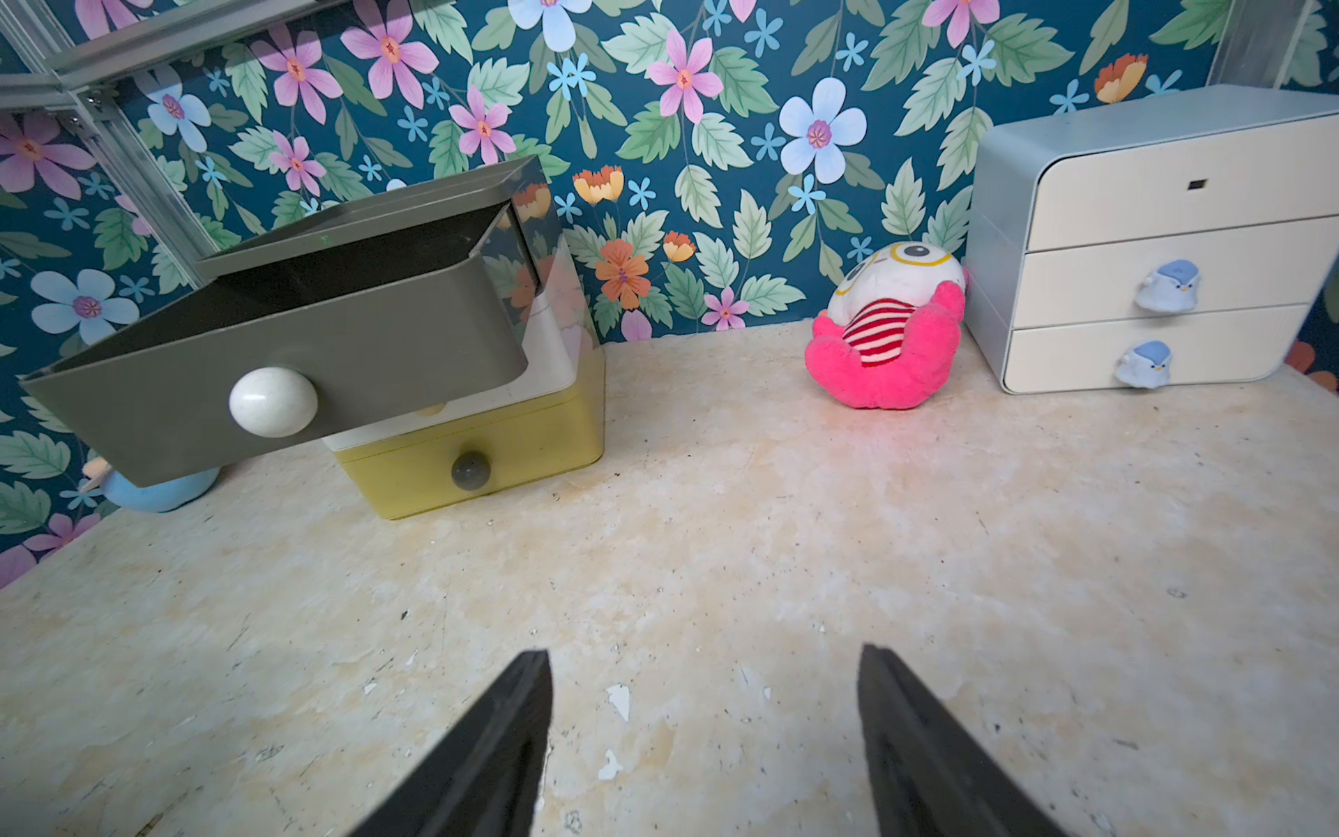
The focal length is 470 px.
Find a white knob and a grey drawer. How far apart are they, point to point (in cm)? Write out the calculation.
White knob: pixel (272, 399), depth ≈ 20.0 cm
Grey drawer: pixel (369, 298), depth ≈ 20.5 cm
Offset in the image plane ≈ 5.7 cm
Depth offset = 20.5 − 20.0 = 0.5 cm
Distance = √(offset in the image plane² + depth offset²) = √(5.7² + 0.5²) = 5.7 cm
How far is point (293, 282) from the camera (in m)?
0.32
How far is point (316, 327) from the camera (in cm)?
20.7
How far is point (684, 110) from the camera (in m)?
0.49
